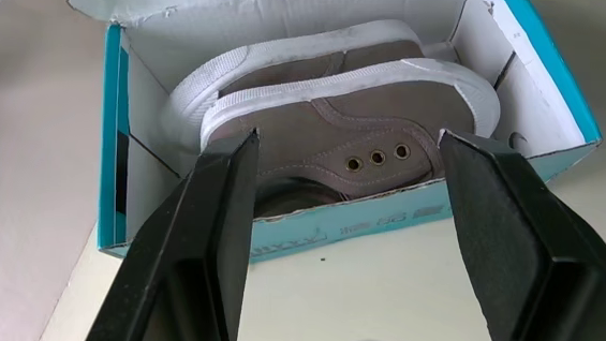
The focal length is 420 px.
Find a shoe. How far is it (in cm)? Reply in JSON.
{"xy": [283, 61], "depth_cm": 22.3}
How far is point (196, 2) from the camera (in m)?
0.224
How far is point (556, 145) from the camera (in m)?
0.191
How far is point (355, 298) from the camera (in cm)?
23.4
